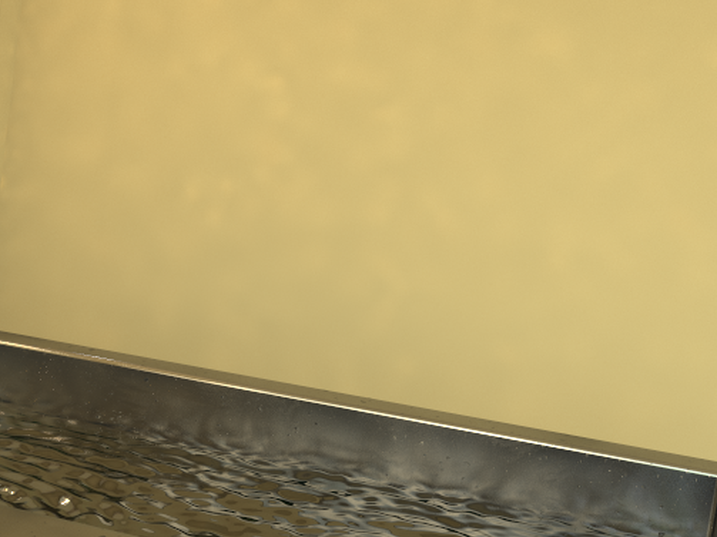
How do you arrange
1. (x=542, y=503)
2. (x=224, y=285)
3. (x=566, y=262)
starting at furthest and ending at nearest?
(x=224, y=285), (x=566, y=262), (x=542, y=503)

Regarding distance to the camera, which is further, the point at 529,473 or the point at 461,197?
the point at 461,197

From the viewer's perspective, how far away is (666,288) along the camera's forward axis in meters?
4.21

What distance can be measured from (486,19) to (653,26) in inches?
21.5

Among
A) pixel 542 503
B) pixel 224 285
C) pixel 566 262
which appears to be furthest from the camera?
pixel 224 285

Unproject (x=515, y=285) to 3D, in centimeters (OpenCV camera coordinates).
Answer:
(53, 6, 433)

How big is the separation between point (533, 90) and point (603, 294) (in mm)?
721

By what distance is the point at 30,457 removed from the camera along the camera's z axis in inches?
72.1

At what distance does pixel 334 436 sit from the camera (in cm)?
201

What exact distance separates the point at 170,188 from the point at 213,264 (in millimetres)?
325

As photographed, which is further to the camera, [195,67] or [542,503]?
[195,67]

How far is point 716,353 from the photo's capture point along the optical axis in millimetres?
4175

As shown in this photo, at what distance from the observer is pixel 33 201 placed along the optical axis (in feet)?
15.7

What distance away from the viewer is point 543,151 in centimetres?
429

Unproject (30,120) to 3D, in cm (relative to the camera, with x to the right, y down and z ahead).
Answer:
(-126, -57, 477)

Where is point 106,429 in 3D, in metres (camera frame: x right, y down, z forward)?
(-0.42, 0.27, 2.10)

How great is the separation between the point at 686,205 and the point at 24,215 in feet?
7.94

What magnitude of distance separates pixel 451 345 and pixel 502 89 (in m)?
0.89

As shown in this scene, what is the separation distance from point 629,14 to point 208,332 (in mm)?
1834

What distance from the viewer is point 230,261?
4.59m

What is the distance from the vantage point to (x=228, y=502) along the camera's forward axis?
5.75ft

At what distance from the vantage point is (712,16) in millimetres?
4151

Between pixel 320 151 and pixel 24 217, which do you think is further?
pixel 24 217
